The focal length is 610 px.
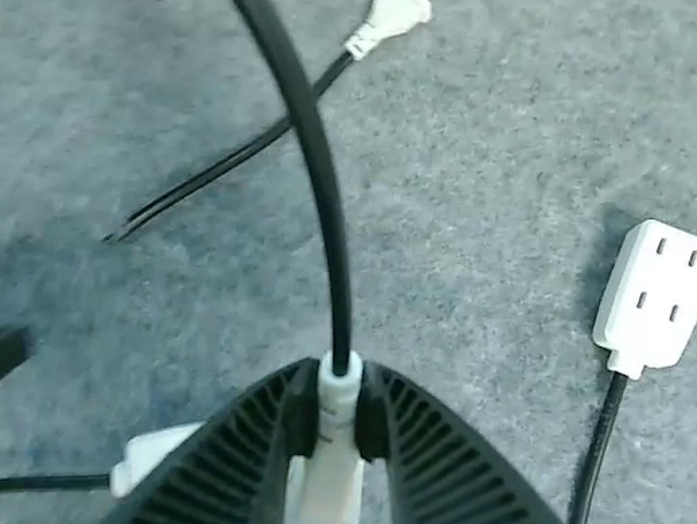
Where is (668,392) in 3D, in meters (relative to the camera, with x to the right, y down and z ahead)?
(0.119, 0.049, 0.220)

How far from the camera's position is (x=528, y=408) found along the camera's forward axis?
223 millimetres

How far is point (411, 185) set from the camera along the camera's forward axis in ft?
0.818

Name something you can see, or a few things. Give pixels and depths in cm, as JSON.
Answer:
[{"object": "loose white plug", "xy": [394, 12], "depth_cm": 26.3}, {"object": "white two-prong plug", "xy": [326, 477], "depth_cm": 13.4}]

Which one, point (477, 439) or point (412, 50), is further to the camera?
point (412, 50)

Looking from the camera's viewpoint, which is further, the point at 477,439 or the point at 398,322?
the point at 398,322

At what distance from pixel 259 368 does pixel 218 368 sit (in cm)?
1.6

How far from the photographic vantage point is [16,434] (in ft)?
0.788

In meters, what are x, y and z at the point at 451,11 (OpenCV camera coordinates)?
(0.045, -0.110, 0.266)

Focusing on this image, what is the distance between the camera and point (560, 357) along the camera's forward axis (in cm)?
22.7

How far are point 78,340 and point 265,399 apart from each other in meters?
0.161

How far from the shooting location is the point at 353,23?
0.270m

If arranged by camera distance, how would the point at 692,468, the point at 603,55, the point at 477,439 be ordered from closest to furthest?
the point at 477,439 < the point at 692,468 < the point at 603,55

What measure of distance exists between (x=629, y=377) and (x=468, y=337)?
0.200ft

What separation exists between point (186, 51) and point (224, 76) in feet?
0.070

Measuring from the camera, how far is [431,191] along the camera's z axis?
24.8cm

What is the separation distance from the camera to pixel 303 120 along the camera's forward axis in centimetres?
9.2

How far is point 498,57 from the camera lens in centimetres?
25.9
